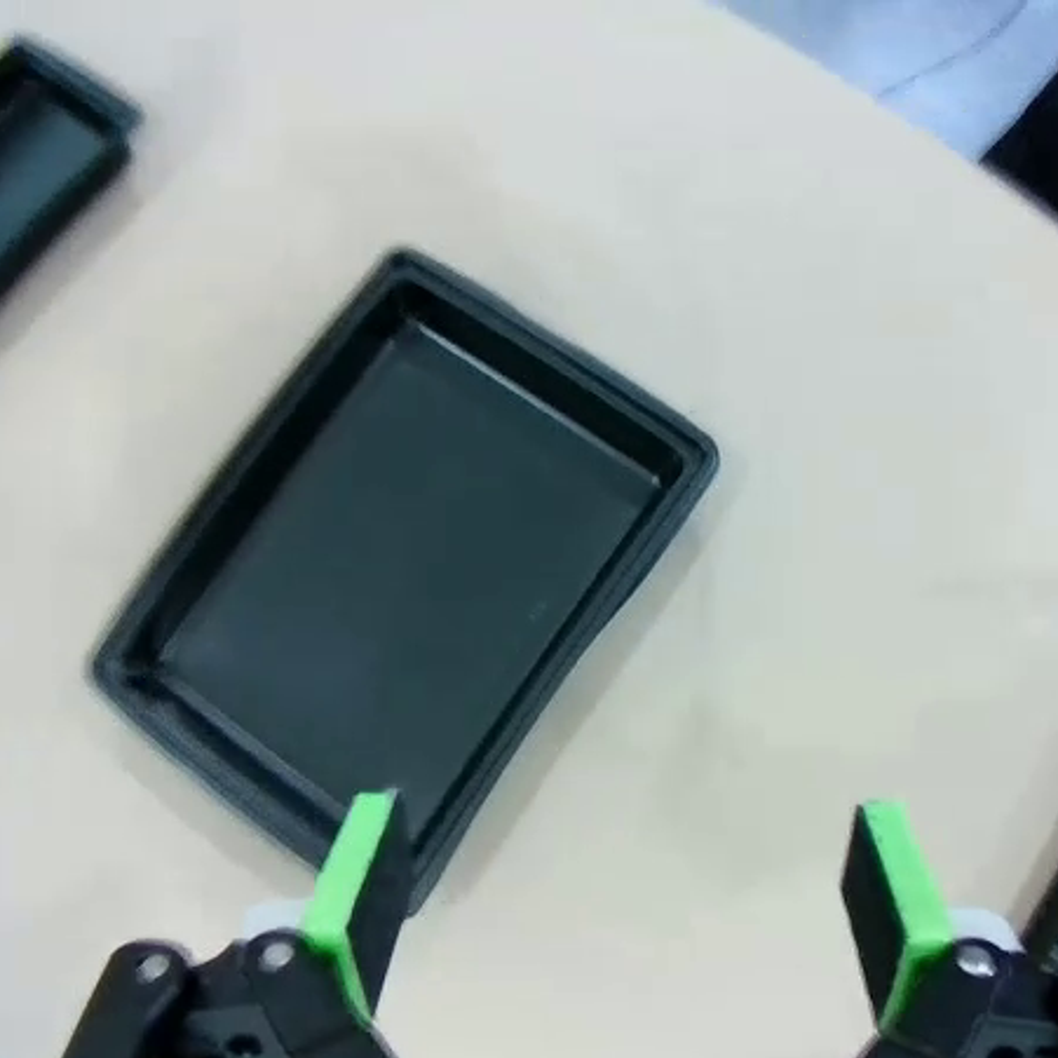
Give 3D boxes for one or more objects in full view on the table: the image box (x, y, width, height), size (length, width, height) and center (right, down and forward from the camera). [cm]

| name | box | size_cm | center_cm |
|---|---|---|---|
| black plastic tray | [94, 251, 624, 652] | [18.8, 13.9, 2.9] | [-4.5, 1.3, 28.3] |

